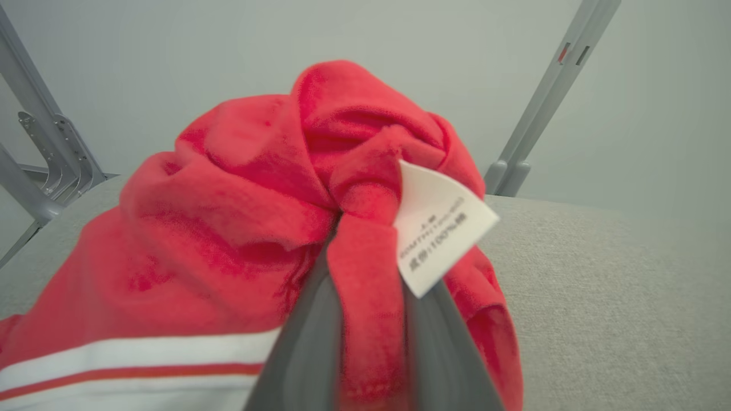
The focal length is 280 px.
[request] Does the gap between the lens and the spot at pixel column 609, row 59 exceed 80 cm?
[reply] No
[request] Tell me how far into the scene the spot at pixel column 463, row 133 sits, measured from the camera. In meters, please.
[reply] Approximately 0.604 m
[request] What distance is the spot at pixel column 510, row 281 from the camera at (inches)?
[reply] Approximately 9.7 in
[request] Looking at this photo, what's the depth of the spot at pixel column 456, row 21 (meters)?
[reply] Approximately 0.458 m
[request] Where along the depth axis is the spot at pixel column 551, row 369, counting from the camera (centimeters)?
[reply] Approximately 19.4 cm
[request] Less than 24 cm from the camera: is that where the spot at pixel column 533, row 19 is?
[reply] No
